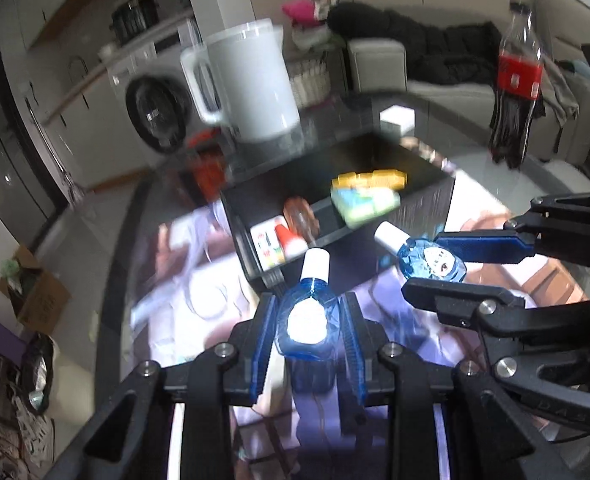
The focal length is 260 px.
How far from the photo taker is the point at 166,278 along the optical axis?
0.276 m

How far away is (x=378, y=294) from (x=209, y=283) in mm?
166

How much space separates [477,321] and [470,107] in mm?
1059

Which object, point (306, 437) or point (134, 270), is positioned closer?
point (306, 437)

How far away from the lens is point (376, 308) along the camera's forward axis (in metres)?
0.198

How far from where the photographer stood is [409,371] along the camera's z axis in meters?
0.066

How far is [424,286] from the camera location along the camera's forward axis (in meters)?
0.109

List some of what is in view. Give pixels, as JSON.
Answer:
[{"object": "cola bottle", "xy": [516, 83]}]

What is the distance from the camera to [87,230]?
1.414m

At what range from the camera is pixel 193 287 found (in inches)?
10.11

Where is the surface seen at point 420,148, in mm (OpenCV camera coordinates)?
(186, -137, 339)

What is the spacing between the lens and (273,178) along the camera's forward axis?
0.822 feet

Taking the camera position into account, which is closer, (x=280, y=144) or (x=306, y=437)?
(x=306, y=437)

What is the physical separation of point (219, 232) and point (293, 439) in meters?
0.238

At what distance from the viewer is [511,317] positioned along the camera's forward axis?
0.065 m

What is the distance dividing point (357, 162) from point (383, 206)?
0.266 feet

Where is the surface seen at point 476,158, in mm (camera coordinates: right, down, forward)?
(264, -118, 299)

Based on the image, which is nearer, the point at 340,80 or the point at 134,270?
the point at 134,270
